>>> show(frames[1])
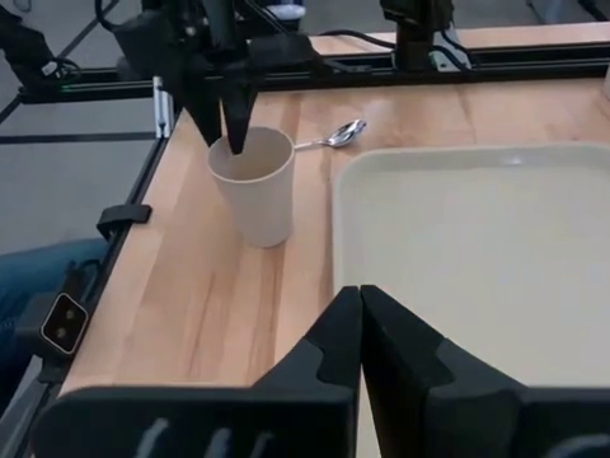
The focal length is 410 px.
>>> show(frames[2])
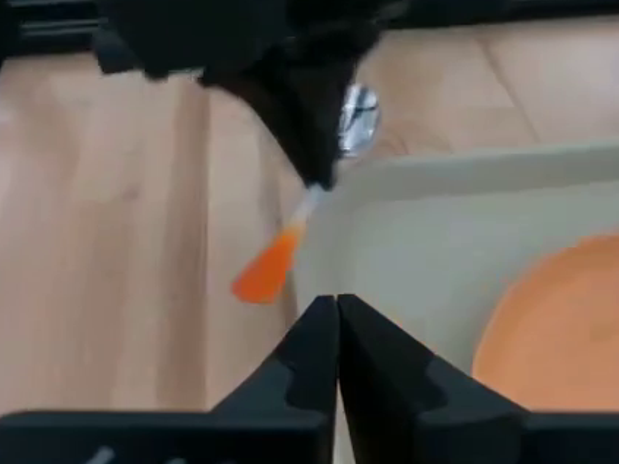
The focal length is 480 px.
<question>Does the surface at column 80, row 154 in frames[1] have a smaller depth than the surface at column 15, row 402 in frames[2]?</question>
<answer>No</answer>
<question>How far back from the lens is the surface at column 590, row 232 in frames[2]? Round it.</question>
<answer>About 11 inches</answer>
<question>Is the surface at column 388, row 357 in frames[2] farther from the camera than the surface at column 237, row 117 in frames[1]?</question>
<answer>No</answer>
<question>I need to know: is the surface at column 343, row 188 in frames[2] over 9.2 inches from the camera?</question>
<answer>Yes</answer>
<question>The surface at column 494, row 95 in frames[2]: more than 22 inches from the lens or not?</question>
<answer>No</answer>
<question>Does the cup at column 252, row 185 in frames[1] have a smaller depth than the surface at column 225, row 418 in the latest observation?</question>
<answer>No</answer>
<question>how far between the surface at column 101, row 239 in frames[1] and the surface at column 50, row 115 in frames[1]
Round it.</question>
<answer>About 91 inches</answer>
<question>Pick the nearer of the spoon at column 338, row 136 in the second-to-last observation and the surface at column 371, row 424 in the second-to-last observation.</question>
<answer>The surface at column 371, row 424 in the second-to-last observation</answer>
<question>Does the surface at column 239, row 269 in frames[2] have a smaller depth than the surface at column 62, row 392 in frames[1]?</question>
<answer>Yes</answer>
